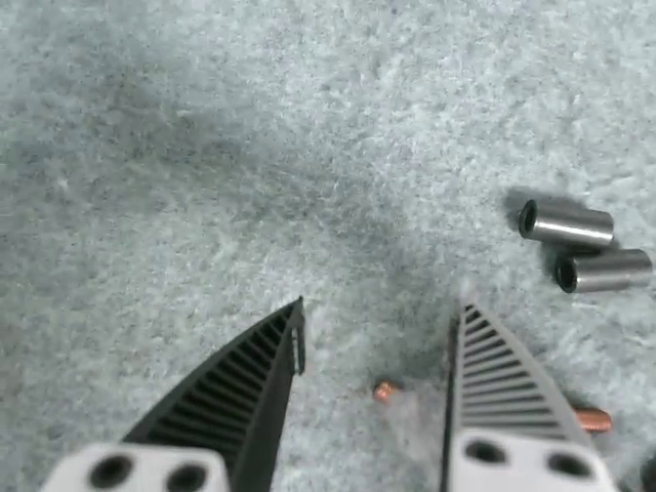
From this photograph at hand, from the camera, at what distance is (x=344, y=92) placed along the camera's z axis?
0.22m

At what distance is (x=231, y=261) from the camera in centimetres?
20.9

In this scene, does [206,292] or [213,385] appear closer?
[213,385]

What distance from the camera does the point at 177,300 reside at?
0.679 ft

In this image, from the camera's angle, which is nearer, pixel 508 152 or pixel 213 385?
pixel 213 385

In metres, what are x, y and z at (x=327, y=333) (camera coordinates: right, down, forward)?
(0.000, 0.039, 0.206)

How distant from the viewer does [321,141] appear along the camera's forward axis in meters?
0.21

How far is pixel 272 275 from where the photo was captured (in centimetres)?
20.8

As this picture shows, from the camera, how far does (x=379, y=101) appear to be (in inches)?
8.48

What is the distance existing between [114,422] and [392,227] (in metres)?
0.15

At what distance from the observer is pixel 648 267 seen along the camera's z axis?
0.652 feet

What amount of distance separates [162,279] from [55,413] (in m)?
0.07

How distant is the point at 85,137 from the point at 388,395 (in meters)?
0.18

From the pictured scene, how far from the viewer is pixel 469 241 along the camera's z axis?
0.692 ft

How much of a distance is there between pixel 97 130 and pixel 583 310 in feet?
0.77

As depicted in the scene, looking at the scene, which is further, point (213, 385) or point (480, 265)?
point (480, 265)

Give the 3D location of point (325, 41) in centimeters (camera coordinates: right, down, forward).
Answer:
(-0.1, -9.6, 21.8)

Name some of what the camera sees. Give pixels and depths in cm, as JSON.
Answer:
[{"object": "grey sleeve", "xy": [568, 221], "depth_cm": 19.9}]
